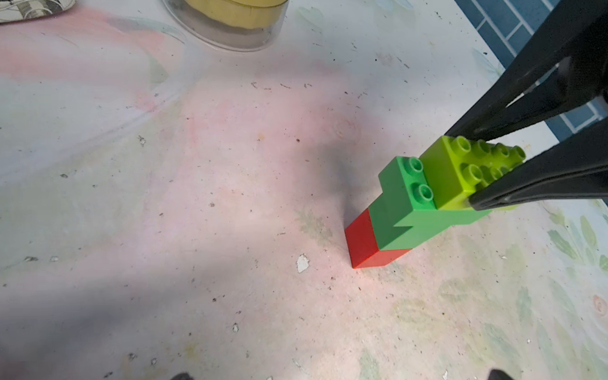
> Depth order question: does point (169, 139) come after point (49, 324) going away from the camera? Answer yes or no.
yes
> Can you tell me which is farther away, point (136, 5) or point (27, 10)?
point (136, 5)
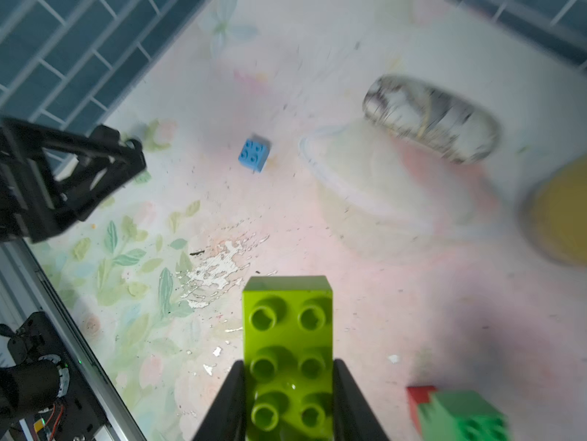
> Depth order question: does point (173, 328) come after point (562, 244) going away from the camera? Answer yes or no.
yes
